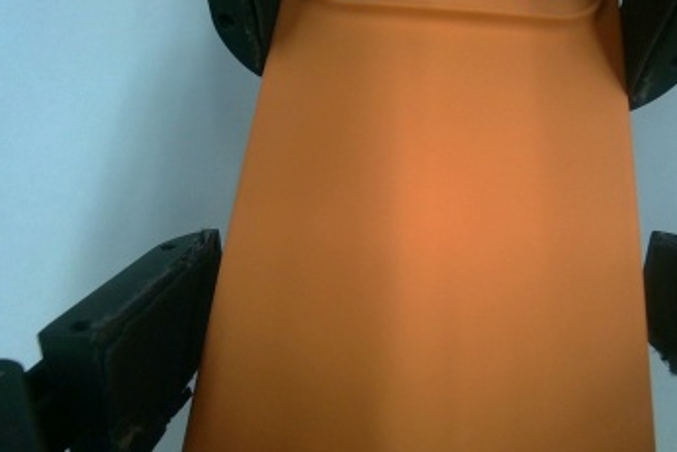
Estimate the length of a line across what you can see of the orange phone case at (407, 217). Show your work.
Actual size ≈ 7.4 cm
Edge pixels: (233, 217), (636, 217)
Apparent size = 636 - 233 = 403 px
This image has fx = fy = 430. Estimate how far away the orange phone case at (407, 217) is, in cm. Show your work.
Depth = focal length * actual size / apparent size = 430 * 7.4 / 403 = 7.9 cm
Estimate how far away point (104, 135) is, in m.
0.16
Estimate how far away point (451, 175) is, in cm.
8.1
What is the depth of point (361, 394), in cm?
7.0
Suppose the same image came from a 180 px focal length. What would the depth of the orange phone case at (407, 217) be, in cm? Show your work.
Depth = focal length * actual size / apparent size = 180 * 7.4 / 403 = 3.3 cm
